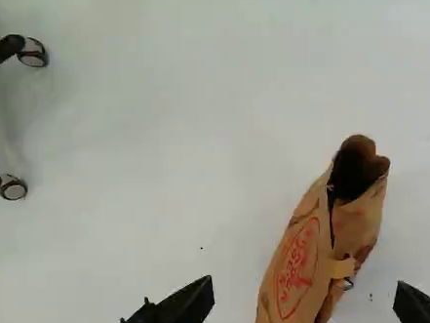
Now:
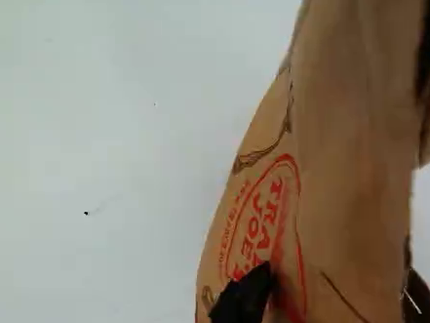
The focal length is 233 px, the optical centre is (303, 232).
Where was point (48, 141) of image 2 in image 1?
[191, 208]
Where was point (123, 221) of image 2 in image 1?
[220, 254]
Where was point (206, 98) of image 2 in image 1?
[278, 188]
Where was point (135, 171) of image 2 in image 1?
[233, 225]
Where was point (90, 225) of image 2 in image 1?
[202, 257]
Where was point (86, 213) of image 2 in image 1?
[201, 248]
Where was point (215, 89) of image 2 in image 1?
[284, 184]
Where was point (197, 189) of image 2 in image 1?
[266, 237]
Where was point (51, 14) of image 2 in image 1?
[207, 147]
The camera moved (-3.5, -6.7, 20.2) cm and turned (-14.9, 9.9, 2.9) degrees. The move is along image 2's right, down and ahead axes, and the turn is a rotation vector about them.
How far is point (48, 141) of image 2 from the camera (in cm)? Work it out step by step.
In image 1: (191, 208)
Lens distortion: too large to triangulate
Estimated depth ≈ 33.2 cm
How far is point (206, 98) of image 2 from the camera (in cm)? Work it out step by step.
In image 1: (278, 188)
Lens distortion: small
Without the rotation = (278, 188) rotated by (14.9, -9.9, -2.9) degrees = (227, 120)
Disparity in y = 120 - 98 = 22 px
Pixels from centre = 120 - 232 = -112 px
Depth = (focal length · move down - pixels from centre · move ahead) / disparity = (233 · (-6.7) - (-112) · 20.2) / 22 = (-1561.1 - (-2262.4)) / 22 = 701.3 / 22 = 31.9 cm
